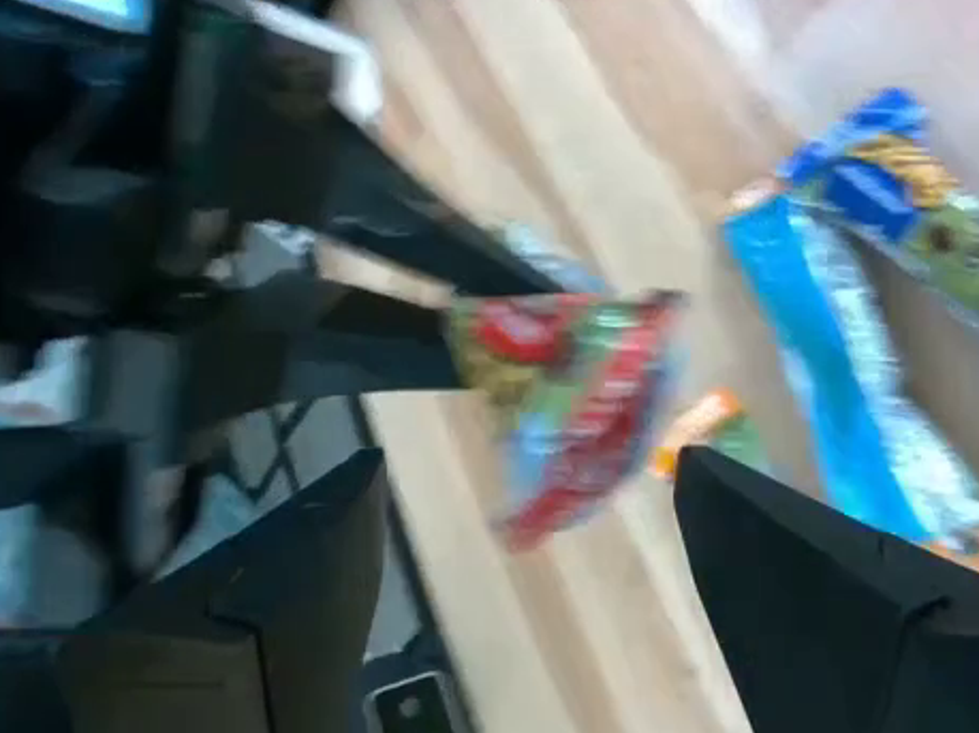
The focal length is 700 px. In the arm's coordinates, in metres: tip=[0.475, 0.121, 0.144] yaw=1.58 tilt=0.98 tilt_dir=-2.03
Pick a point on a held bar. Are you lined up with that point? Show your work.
Held bar: pixel (571, 402)
Spot straight below the gripper: (895, 444)
Error right in the picture ≈ -0.006 m
Error up in the picture ≈ 0.013 m
Picture right, in the arm's axes = (cos(yaw), sin(yaw)) = (cos(1.58), sin(1.58)) = (-0.009, 1.000)
Picture up, in the arm's axes = (-sin(yaw), cos(yaw)) = (-1.000, -0.009)
Move = error right * picture right + error up * picture up = -0.006 * (-0.009, 1.000) + 0.013 * (-1.000, -0.009) = (-0.013, -0.006) m
New position = tip + move = (0.475, 0.121) + (-0.013, -0.006) = (0.462, 0.115) m
Distance to move = sqrt((-0.013)^2 + (-0.006)^2) = 0.014 m
Lined up (within 0.02 m)? 0.014 < 0.02, so yes
